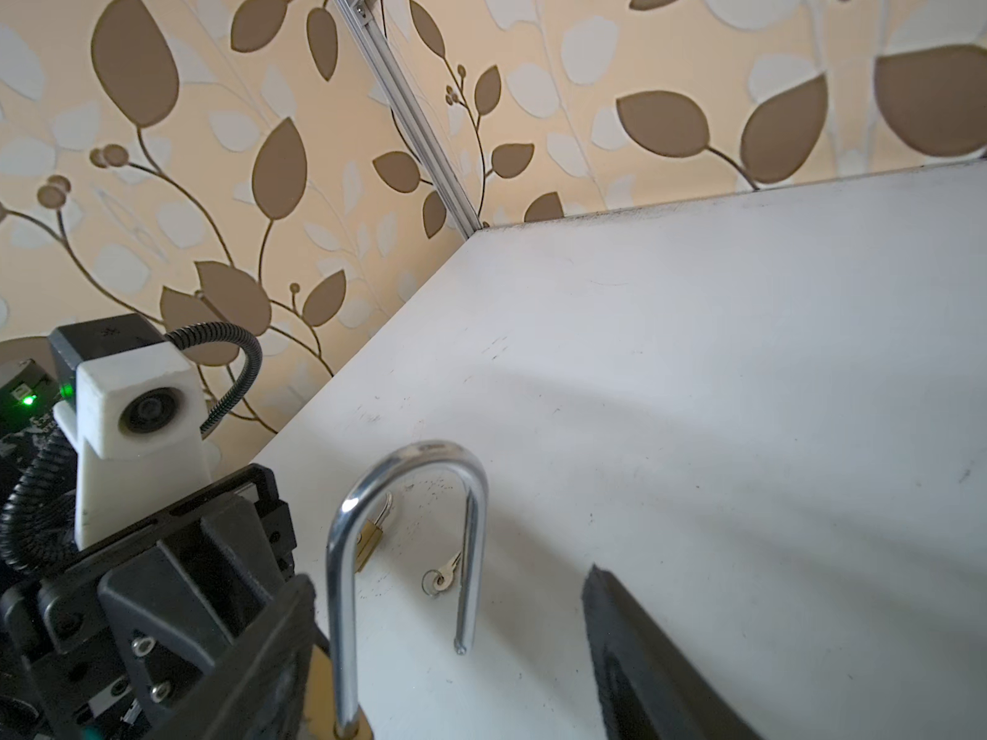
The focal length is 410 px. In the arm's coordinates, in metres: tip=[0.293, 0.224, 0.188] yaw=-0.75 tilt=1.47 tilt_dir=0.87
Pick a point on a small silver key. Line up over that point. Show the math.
Small silver key: at (443, 571)
Where the gripper would land: below the picture
Offset right in the picture ≈ -0.103 m
Offset up in the picture ≈ 0.132 m
Picture right, in the arm's axes = (cos(yaw), sin(yaw)) = (cos(-0.75), sin(-0.75)) = (0.732, -0.682)
Picture up, in the arm's axes = (-sin(yaw), cos(yaw)) = (0.682, 0.732)
Move = offset right * picture right + offset up * picture up = -0.103 * (0.732, -0.682) + 0.132 * (0.682, 0.732) = (0.015, 0.167) m
New position = tip + move = (0.293, 0.224) + (0.015, 0.167) = (0.308, 0.391) m
Length of the move = sqrt(0.015^2 + 0.167^2) = 0.168 m
Lined up to begin with (within 0.02 m)? 0.168 >= 0.02, so no
